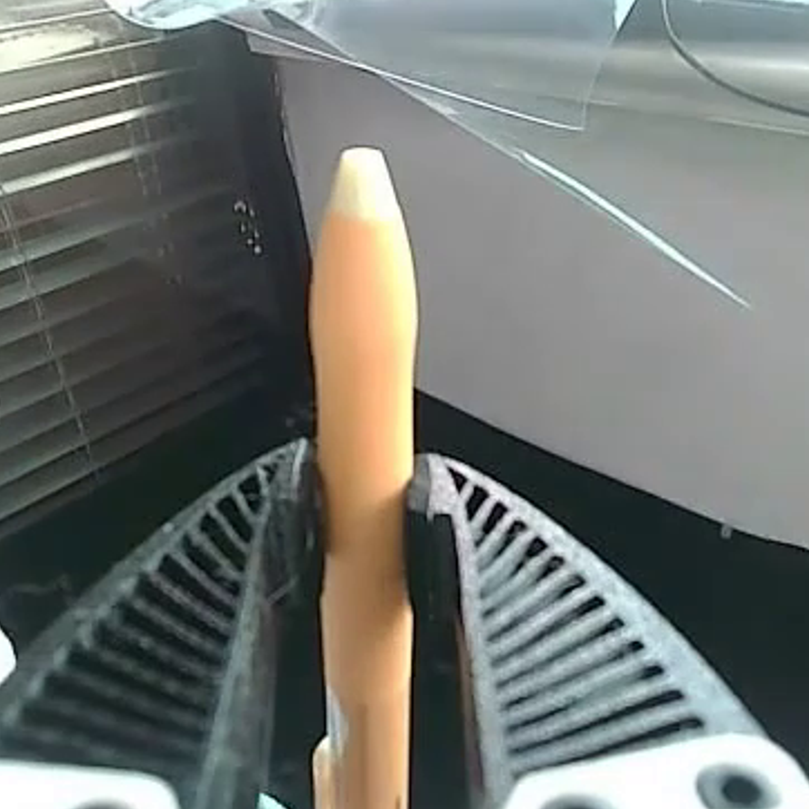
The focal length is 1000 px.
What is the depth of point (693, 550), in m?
0.593
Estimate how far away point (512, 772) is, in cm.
8.1
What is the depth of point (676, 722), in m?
0.085
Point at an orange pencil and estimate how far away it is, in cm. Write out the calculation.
Location: (365, 296)
Opposite edges: (320, 501), (405, 501)
Span in pixels = 405 - 320 = 85 px
Actual span ≈ 1.1 cm
Depth = focal length · actual span / span in pixels = 1000 · 1.1 / 85 = 12.9 cm
